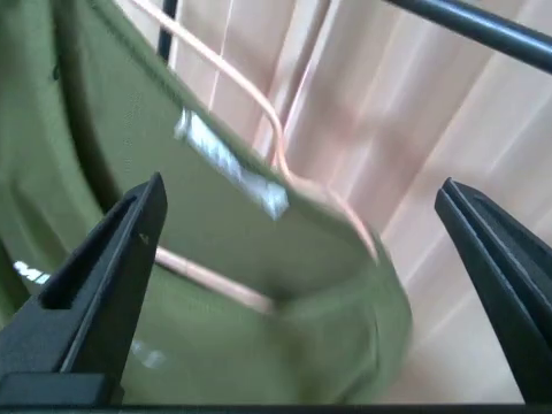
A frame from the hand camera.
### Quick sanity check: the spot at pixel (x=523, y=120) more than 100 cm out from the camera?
no

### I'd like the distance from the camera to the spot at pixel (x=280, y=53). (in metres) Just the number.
0.618

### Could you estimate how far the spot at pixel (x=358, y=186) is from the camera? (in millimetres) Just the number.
665

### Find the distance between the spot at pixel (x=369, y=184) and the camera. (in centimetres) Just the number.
65.1

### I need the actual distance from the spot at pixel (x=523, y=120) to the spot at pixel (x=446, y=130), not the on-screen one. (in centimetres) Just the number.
9.5

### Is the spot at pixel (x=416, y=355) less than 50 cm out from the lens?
no

